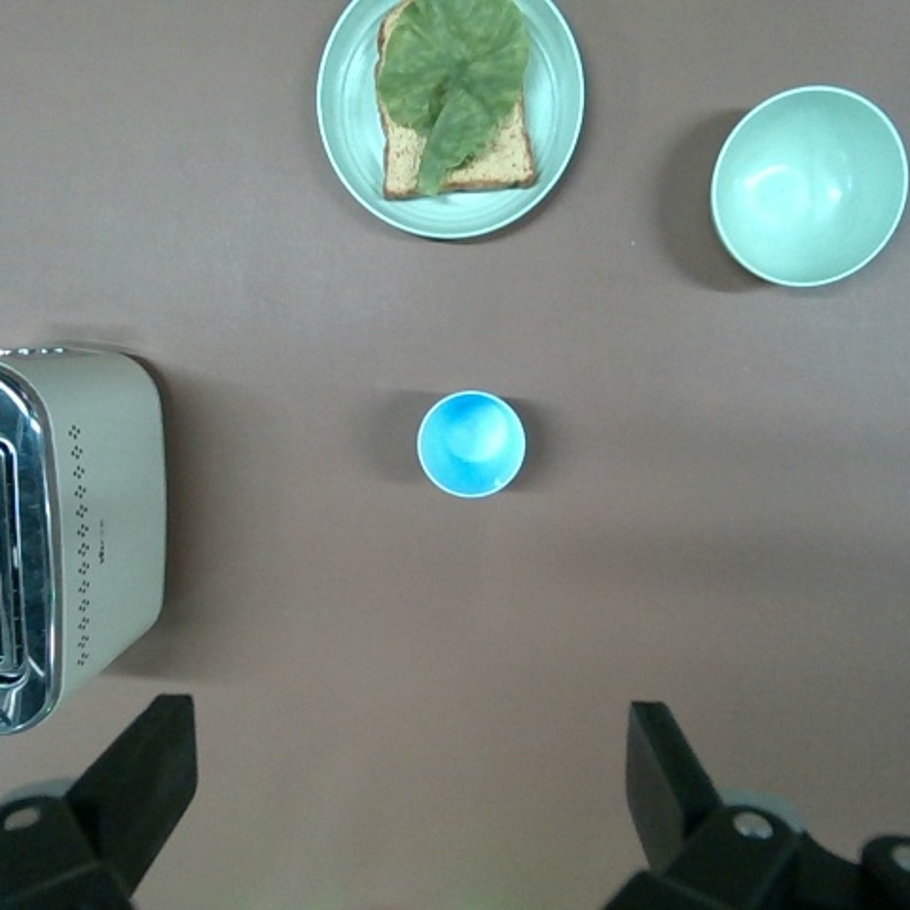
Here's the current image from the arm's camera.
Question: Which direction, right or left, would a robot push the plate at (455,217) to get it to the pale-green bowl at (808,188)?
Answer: right

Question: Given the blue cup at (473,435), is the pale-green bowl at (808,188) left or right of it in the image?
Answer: right

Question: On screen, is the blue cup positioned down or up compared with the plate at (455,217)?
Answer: down

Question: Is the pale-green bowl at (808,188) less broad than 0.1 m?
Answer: Nope.

